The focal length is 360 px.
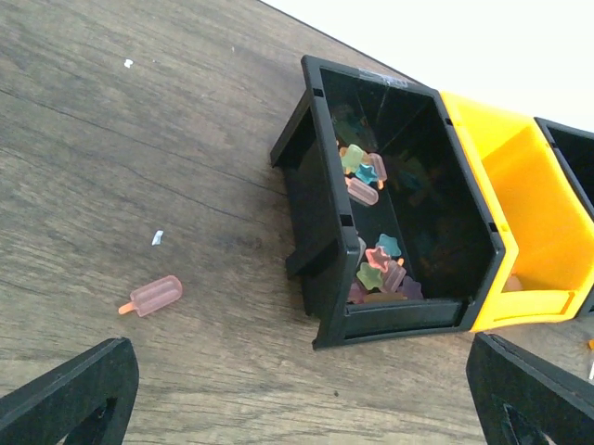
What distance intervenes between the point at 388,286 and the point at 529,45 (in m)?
0.349

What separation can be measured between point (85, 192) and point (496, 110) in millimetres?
327

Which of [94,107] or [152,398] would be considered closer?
[152,398]

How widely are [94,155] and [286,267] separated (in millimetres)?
145

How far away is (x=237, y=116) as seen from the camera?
0.296 meters

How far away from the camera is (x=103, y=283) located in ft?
0.658

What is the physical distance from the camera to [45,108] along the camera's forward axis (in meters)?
0.233

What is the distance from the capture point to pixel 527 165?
1.095ft

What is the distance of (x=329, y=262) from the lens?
7.93 inches

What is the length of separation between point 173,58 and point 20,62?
0.103 metres

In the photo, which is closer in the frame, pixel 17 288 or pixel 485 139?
pixel 17 288

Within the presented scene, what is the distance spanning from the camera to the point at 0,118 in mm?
219

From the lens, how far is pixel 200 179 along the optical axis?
0.256m

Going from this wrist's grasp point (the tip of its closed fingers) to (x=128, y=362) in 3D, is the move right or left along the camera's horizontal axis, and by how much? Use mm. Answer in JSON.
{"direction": "left", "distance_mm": 44}

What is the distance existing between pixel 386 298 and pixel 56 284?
0.663 ft

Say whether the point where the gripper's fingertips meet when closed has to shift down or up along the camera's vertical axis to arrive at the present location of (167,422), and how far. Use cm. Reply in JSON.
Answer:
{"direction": "down", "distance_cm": 6.6}

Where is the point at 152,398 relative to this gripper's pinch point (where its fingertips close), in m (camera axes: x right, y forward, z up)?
(-0.077, 0.091, -0.054)

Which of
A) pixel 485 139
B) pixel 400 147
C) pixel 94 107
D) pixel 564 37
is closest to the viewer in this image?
pixel 94 107

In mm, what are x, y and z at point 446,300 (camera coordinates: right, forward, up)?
(95, 237, -49)

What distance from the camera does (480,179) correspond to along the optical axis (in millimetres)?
253

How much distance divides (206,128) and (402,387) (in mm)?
235

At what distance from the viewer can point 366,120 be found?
0.298 meters

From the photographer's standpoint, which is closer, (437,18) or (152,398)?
(152,398)

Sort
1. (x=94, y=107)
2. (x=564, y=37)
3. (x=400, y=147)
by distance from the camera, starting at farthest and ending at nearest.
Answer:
(x=564, y=37) → (x=400, y=147) → (x=94, y=107)

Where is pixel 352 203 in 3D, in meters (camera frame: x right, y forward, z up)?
(0.043, 0.302, 0.018)

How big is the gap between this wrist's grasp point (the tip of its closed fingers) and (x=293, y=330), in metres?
0.142

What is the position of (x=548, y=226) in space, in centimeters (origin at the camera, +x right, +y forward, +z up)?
(21.6, 31.4, -0.1)
